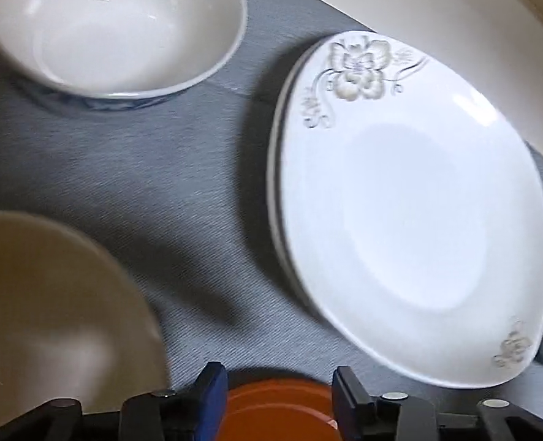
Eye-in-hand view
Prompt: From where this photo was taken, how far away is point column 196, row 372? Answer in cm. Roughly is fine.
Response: 20 cm

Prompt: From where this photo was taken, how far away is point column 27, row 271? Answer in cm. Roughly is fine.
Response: 15 cm

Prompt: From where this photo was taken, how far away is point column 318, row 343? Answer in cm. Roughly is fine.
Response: 23 cm

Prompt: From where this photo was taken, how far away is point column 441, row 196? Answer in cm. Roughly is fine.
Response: 29 cm

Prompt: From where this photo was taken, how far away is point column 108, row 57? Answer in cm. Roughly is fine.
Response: 22 cm

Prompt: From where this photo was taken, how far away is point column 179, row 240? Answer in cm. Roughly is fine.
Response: 21 cm

